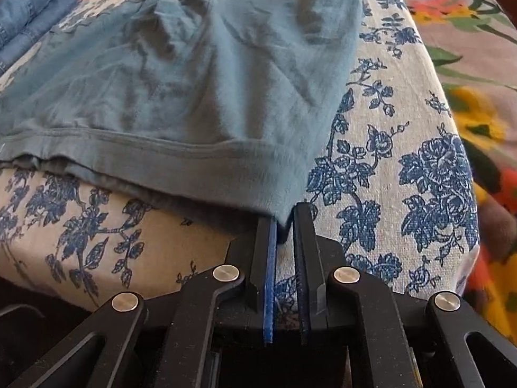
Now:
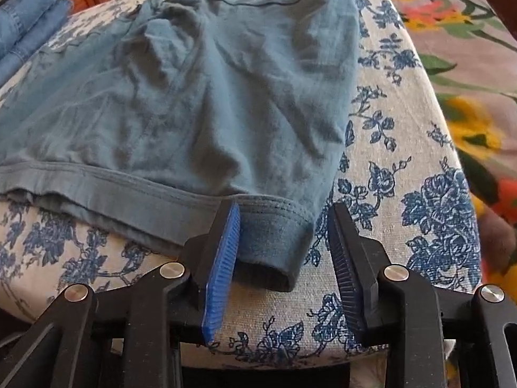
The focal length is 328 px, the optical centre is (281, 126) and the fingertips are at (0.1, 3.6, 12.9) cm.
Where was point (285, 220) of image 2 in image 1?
[281, 167]
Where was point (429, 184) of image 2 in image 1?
[426, 147]
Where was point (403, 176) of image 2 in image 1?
[401, 138]
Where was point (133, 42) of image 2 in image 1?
[143, 19]
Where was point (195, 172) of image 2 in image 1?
[195, 128]
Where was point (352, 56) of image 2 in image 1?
[353, 30]
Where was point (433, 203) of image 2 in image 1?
[430, 164]
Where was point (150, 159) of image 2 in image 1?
[154, 121]
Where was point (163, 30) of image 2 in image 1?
[172, 8]
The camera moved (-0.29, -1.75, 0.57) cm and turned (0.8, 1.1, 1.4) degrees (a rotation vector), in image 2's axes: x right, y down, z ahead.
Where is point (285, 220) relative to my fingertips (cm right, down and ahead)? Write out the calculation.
In image 1: (281, 167)
Lens distortion: small
With the camera's turn undone = (281, 167) rotated by (-0.8, -1.1, -1.4) degrees = (276, 172)
Disparity in y = 172 − 220 = -48 px
Pixels from centre = 172 − 126 = 46 px
Depth = (focal length × move down − pixels from centre × move ahead) ÷ disparity = (328 × (-1.75) − 46 × 0.57) ÷ (-48) = (-574 − 26.22) ÷ (-48) = -600.22 ÷ (-48) = 12.5 cm
Right of the camera = (x − centre x) × depth ÷ focal length = (285 − 281) × 12.5 ÷ 328 = 0.2 cm
Down from the camera = (y − centre y) × depth ÷ focal length = (220 − 126) × 12.5 ÷ 328 = 3.6 cm
Offset = (right, down, depth) − fingertips = (0.2, 3.6, 12.5) − (0.1, 3.6, 12.9) = (0.1, 0.0, -0.4) cm
Would the fingertips close on that exact spot? yes
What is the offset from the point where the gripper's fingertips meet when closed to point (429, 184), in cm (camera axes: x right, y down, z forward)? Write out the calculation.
In image 1: (426, 147)
Lens distortion: too large to triangulate
Estimated depth ≈ 14.7 cm
Right of the camera ≈ 7.2 cm
Down from the camera ≈ 2.8 cm
Offset = (right, down, depth) − fingertips = (7.2, 2.8, 14.7) − (0.1, 3.6, 12.9) = (7.1, -0.8, 1.8) cm
Would the fingertips close on that exact spot? no
